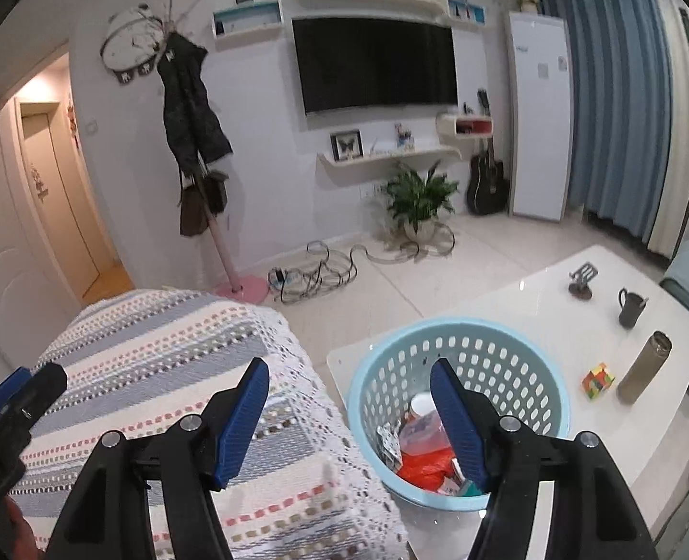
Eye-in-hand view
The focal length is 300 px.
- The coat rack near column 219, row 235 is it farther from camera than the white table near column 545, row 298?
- Yep
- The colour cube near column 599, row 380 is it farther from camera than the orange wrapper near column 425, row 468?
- Yep
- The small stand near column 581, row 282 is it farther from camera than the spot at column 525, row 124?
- Nope
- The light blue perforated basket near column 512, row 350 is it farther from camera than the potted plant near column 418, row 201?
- Nope
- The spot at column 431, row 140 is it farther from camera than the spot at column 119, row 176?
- Yep
